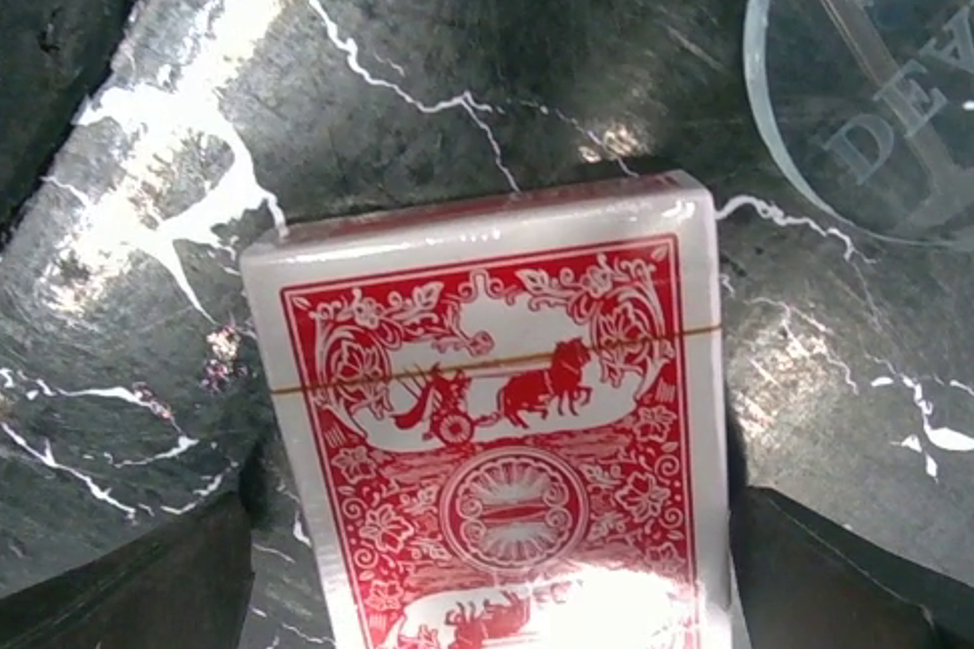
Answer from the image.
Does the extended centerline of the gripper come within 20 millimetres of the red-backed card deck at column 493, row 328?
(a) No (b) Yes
a
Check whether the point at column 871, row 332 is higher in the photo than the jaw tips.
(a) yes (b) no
a
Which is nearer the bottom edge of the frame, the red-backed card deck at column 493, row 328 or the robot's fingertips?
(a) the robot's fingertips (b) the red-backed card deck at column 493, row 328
a
